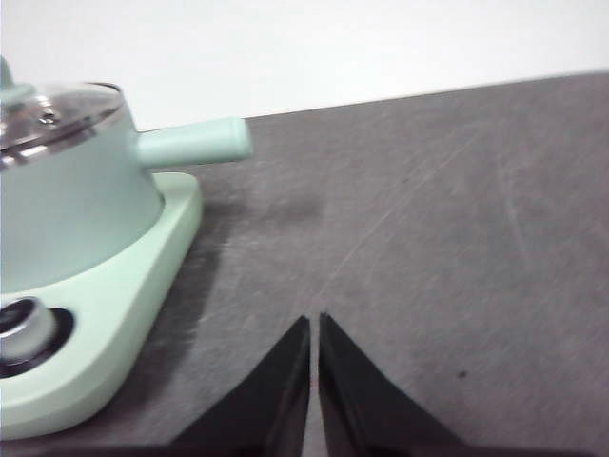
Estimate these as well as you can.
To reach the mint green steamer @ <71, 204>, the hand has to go left.
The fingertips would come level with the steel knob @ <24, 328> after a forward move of 0.09 meters.
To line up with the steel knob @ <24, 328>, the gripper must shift left.
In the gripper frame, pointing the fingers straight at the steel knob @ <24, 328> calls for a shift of 0.15 meters left and 0.06 meters down.
